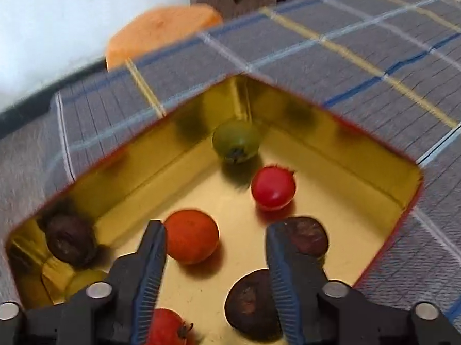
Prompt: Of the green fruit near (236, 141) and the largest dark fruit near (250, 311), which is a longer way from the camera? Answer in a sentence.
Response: When the green fruit near (236, 141) and the largest dark fruit near (250, 311) are compared by camera distance, the farther is the green fruit.

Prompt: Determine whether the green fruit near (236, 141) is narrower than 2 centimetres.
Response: No

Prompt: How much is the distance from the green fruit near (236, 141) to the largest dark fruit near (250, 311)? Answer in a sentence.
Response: Between the green fruit near (236, 141) and the largest dark fruit near (250, 311), the distance is 4.9 inches.

